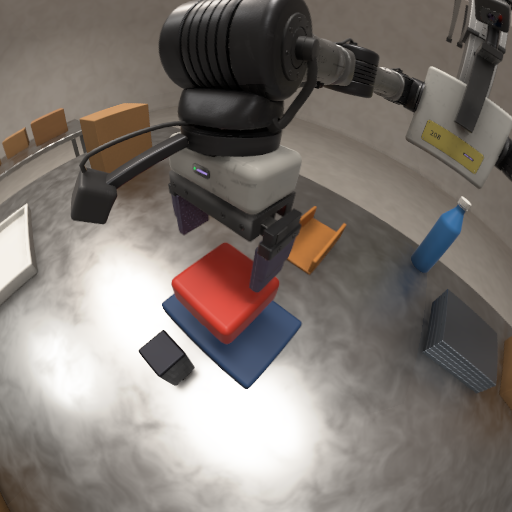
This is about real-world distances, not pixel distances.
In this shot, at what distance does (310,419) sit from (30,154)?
8.213 ft

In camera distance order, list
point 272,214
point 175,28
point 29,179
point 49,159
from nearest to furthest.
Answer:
point 175,28 < point 272,214 < point 29,179 < point 49,159

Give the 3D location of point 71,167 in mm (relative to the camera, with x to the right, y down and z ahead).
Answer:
(-792, -380, 647)

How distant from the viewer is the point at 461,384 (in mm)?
255

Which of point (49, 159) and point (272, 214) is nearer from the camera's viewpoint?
point (272, 214)

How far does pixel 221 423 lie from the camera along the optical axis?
0.228 m

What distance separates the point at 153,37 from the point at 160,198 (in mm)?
6413

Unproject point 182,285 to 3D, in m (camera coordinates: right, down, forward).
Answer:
(-0.077, 0.031, 0.218)

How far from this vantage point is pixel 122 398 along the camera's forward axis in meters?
0.223

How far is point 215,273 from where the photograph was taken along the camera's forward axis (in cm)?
23.3

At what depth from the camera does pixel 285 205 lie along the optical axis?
0.162 metres

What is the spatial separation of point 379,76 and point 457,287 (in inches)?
22.90

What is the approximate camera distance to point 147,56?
3406mm

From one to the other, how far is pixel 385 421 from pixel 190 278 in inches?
14.24

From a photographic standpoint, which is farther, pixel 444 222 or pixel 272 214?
pixel 444 222

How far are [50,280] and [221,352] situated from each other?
1.326 feet

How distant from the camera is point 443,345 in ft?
0.876

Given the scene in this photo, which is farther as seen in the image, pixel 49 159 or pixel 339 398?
pixel 49 159

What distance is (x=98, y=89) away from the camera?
3114mm

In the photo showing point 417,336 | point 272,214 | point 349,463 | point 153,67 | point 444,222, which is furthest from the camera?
point 153,67

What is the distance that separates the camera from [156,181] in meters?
0.581

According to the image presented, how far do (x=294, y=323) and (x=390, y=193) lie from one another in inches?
124.17

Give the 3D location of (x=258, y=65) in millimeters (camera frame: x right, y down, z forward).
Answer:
(1, -85, 72)
